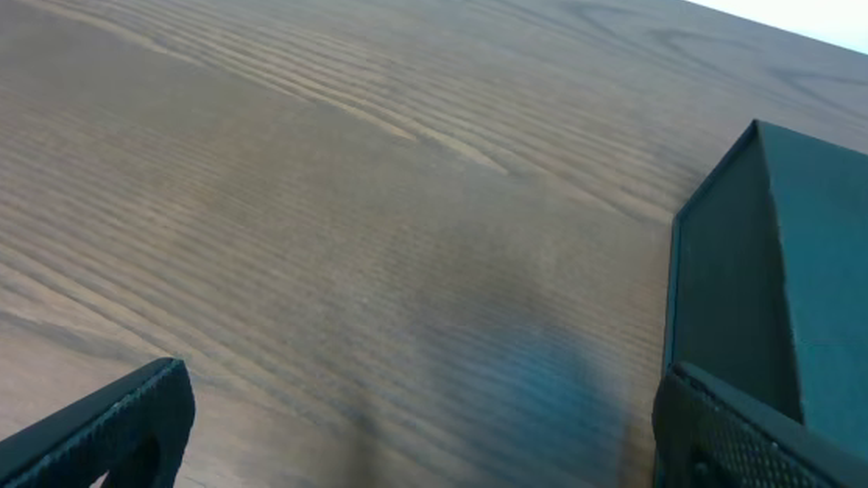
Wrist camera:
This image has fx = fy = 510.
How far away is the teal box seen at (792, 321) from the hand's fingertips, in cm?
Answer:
Approximately 14.4 centimetres.
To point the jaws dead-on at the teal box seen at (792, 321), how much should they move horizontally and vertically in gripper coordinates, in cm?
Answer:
Right: 12.4 centimetres / down: 3.5 centimetres.
